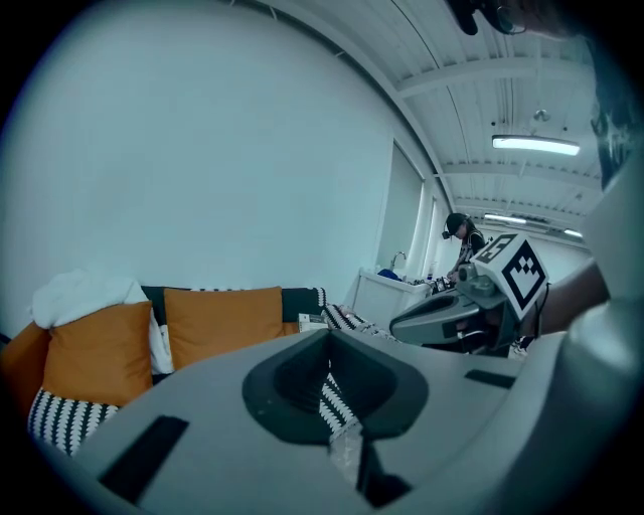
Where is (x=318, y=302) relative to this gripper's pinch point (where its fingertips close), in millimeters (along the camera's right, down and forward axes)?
(-41, 249, 874)

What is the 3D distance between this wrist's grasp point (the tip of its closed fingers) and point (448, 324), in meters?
0.13

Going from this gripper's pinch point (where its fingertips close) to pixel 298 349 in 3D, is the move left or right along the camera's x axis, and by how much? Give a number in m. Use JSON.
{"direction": "left", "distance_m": 0.022}

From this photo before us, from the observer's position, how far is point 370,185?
1270 mm

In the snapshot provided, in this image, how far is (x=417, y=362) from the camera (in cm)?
5.5

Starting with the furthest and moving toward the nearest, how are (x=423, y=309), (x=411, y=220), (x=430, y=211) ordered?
1. (x=430, y=211)
2. (x=411, y=220)
3. (x=423, y=309)

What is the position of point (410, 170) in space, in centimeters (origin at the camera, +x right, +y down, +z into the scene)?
(145.5, -145.6, 215.4)

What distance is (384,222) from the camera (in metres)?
1.81

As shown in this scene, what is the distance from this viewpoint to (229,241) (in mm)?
674

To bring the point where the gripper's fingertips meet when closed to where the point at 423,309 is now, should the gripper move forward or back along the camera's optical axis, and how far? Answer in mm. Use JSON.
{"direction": "forward", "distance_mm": 67}

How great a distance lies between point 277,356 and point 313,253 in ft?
3.07

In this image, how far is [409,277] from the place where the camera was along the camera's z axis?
1600 mm

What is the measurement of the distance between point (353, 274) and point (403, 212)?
1518 millimetres

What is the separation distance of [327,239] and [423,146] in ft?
8.06

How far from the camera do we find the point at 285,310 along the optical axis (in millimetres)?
827

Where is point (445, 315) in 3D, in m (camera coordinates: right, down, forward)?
(0.136, 0.065, 0.137)

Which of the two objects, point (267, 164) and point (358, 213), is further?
point (358, 213)

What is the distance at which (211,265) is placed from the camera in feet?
2.08

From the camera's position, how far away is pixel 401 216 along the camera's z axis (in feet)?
7.00

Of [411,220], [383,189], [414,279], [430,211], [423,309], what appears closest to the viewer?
[423,309]

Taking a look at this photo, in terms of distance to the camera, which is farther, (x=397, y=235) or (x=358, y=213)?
(x=397, y=235)

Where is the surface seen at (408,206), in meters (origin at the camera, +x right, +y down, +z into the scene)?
(1.384, -0.824, 2.238)

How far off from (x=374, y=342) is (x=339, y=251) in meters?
1.08

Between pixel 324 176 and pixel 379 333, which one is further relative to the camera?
pixel 324 176

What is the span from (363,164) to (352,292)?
1.14 meters

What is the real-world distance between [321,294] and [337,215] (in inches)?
22.43

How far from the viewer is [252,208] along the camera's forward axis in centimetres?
71.4
